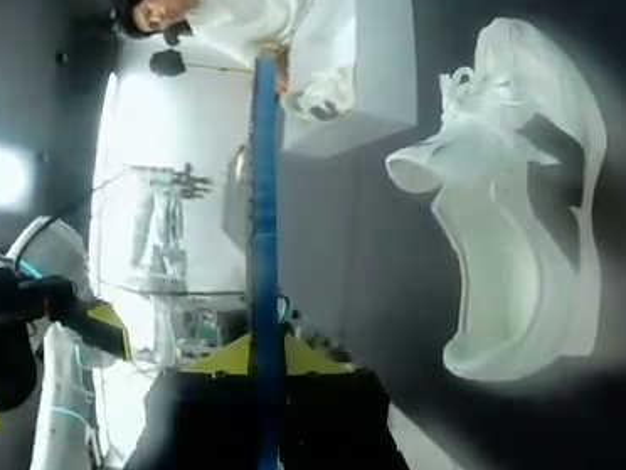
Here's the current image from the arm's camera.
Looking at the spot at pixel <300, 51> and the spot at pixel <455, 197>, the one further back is the spot at pixel <300, 51>.
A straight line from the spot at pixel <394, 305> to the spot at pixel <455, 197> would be one foot long.
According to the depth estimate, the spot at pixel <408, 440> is five feet from the camera.
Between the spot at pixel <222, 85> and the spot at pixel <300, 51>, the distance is fourteen feet.
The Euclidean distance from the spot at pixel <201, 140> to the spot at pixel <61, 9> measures eight feet.
